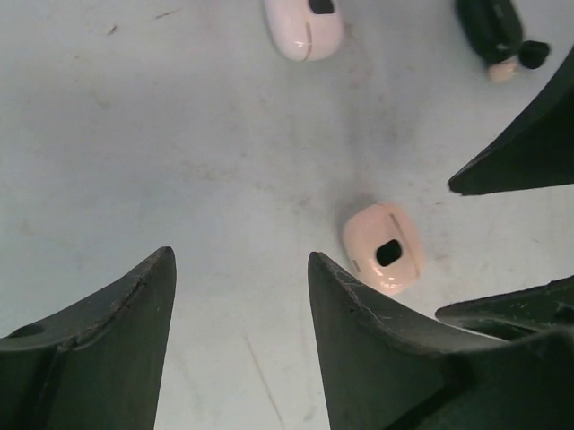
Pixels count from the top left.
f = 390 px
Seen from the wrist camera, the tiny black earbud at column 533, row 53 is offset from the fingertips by 233 mm to the right.
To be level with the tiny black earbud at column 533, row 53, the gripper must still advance 211 mm.
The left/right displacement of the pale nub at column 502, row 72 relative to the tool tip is 197 mm to the right.
